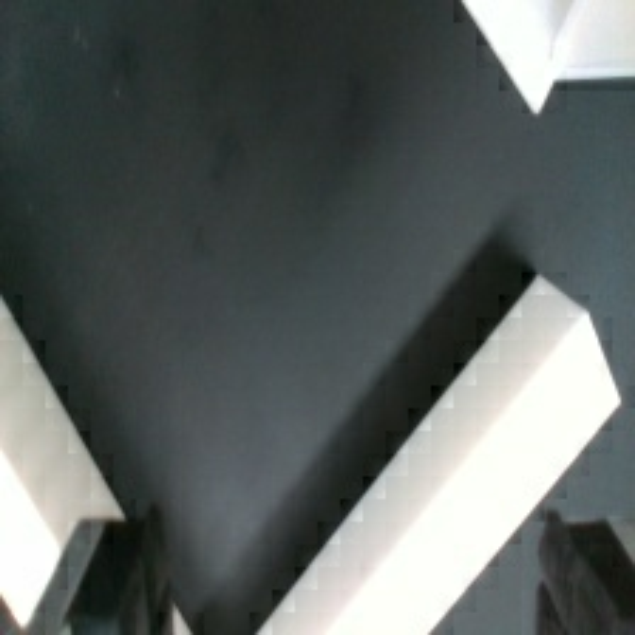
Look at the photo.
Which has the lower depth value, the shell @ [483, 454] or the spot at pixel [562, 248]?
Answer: shell @ [483, 454]
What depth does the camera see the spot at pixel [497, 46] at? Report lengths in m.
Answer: 0.150
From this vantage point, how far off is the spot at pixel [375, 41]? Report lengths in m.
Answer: 0.148
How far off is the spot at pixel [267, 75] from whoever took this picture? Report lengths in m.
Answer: 0.149
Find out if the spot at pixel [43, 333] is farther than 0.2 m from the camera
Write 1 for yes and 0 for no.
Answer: 0
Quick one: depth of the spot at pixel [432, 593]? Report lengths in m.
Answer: 0.145
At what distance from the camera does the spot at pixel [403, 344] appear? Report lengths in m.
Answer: 0.164
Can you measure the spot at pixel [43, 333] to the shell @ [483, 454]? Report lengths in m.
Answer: 0.151
